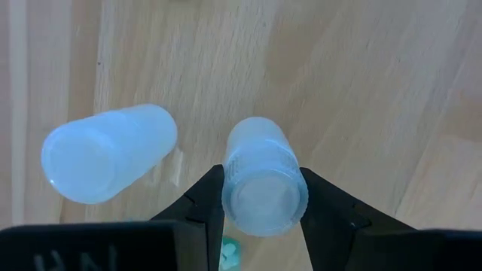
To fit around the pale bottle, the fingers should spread 2.8 centimeters.
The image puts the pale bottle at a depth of 8.5 centimeters.
